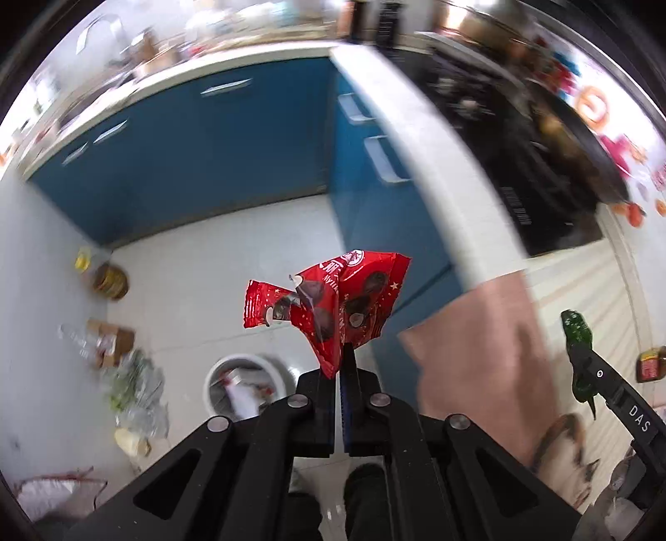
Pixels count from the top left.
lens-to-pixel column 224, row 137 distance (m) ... 0.714
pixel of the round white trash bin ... column 250, row 359
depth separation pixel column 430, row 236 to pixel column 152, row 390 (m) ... 0.428
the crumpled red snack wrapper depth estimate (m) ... 0.106
